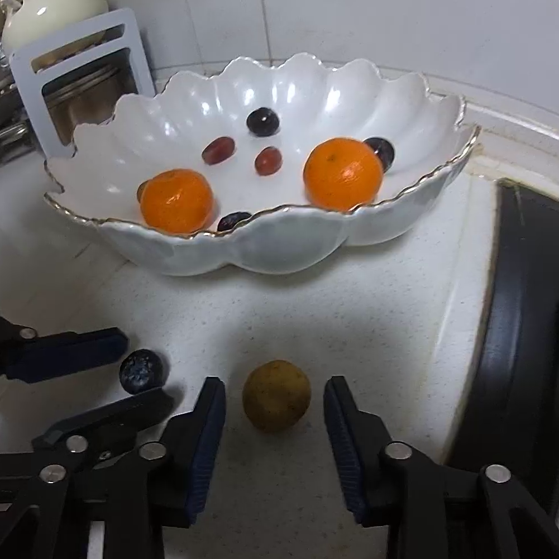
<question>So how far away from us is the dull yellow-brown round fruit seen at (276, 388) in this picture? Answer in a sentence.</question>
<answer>It's about 4.8 inches away.</answer>
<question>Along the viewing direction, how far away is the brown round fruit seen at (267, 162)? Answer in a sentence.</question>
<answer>The brown round fruit seen at (267, 162) sits about 9.4 inches away.</answer>
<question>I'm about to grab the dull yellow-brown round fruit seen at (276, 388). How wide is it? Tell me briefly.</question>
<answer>Looks like 1.1 inches.</answer>
